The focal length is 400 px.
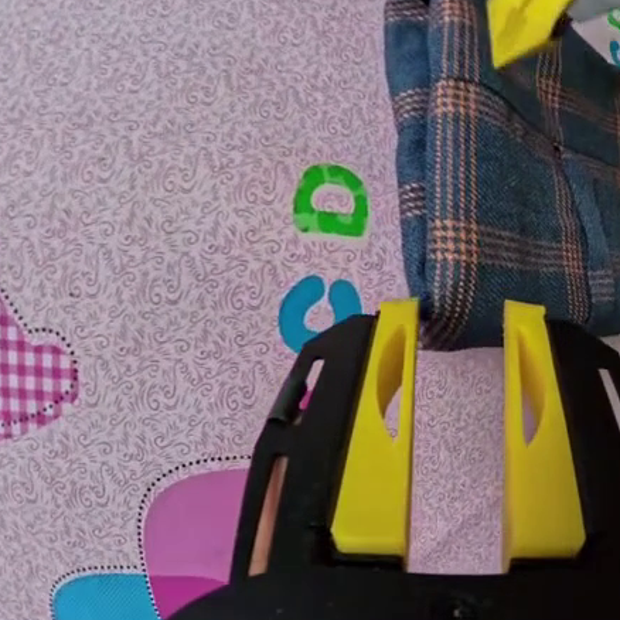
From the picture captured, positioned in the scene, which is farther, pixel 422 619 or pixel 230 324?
pixel 230 324

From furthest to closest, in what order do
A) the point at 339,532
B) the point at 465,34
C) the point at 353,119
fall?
the point at 353,119, the point at 465,34, the point at 339,532

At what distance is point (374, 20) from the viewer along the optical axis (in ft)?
0.916

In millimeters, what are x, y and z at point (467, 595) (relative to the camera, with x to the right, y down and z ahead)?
(19, 42, 45)

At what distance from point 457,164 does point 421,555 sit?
31.5 cm

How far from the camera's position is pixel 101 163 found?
23.1 centimetres

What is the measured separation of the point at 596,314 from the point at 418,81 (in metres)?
0.230

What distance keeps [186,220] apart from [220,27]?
14.4 centimetres

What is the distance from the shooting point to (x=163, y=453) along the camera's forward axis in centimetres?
24.6

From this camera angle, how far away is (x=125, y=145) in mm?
235

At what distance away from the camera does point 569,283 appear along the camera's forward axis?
24.9 centimetres

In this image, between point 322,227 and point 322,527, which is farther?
point 322,227

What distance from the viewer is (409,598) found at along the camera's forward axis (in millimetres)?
47

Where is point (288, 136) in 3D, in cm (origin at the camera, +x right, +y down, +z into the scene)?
(-2.0, -11.6, 26.2)

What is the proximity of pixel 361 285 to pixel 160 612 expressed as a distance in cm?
28.4

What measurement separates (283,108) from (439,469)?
0.997 ft

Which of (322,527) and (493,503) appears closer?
(322,527)

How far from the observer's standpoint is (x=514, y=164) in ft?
0.760

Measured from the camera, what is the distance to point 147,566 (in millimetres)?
241

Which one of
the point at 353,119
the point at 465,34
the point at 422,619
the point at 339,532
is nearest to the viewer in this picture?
the point at 422,619

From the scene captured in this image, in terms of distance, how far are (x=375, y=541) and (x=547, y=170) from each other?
290 millimetres

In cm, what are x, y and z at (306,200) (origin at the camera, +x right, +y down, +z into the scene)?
(-0.4, -7.2, 26.2)

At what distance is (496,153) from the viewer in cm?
22.3
